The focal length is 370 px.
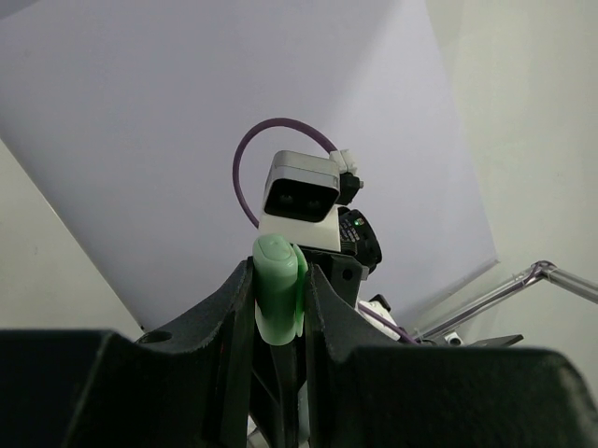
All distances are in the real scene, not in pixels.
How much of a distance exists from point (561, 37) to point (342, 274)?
110.8 centimetres

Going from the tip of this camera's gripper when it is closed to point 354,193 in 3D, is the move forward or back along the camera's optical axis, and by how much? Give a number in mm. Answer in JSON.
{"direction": "forward", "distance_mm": 91}

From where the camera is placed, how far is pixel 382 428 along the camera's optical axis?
0.035m

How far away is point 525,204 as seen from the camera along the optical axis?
1.046 metres

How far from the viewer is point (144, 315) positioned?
835 millimetres

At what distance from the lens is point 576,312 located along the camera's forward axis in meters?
1.171

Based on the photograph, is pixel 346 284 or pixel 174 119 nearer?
pixel 346 284

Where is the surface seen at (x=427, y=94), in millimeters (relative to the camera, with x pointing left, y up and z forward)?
(-303, 307, 848)

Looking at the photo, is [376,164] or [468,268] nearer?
[376,164]

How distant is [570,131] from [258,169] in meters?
0.894

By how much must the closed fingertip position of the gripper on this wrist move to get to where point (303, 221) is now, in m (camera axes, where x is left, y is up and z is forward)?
(-0.010, 0.021, 0.099)

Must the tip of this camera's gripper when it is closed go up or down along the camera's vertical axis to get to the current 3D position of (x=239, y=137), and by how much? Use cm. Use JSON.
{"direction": "up", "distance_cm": 20.6}

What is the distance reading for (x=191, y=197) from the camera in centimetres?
78.7

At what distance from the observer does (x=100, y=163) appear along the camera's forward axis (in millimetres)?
739

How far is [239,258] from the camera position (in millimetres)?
840

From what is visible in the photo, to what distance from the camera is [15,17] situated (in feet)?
2.141

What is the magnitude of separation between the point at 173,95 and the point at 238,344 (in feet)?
2.413

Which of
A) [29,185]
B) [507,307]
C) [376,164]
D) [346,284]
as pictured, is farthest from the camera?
[507,307]

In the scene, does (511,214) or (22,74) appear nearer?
(22,74)

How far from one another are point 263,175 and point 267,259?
687 mm

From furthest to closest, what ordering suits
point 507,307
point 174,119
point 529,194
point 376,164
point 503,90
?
point 507,307, point 529,194, point 503,90, point 376,164, point 174,119

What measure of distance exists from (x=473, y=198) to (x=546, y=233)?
329 mm

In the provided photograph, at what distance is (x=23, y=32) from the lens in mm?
660

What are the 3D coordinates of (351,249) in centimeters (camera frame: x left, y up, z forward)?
(-4.7, -2.0, 31.5)

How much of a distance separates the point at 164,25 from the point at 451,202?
2.519 ft

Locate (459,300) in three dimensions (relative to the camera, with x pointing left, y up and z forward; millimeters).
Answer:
(-465, -212, 1046)

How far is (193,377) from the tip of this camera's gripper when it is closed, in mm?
91
